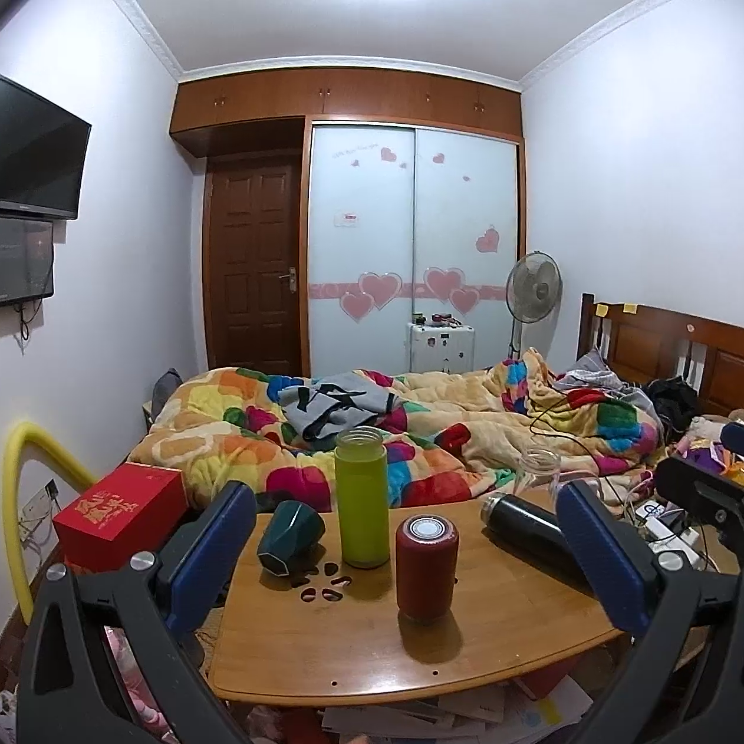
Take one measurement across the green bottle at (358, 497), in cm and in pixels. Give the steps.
Real size ≈ 6.0 cm
Endpoints: (337, 498), (387, 496)
Apparent size = √((387 − 337)² + (498 − 496)²) = 50 px
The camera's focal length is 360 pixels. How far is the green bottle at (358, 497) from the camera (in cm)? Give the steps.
Depth = focal length × real size / apparent size = 360 × 6.0 / 50 = 43.2 cm
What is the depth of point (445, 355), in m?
2.090
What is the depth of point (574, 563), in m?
0.378
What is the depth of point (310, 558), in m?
0.441
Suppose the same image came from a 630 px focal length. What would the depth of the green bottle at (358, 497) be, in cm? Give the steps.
Depth = focal length × real size / apparent size = 630 × 6.0 / 50 = 75.6 cm
